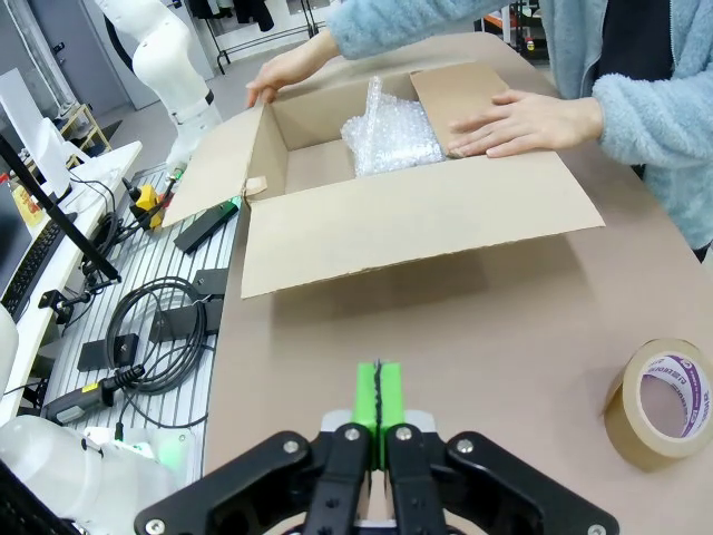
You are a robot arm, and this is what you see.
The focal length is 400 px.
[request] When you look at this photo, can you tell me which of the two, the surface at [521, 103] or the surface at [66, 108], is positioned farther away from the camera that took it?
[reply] the surface at [66, 108]
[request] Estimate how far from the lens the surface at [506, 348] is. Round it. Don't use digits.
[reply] fourteen inches
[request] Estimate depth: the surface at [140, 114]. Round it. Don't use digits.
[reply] one hundred forty-three inches
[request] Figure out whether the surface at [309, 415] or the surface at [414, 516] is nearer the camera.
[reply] the surface at [414, 516]
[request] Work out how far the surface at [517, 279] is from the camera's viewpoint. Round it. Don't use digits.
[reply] sixteen inches
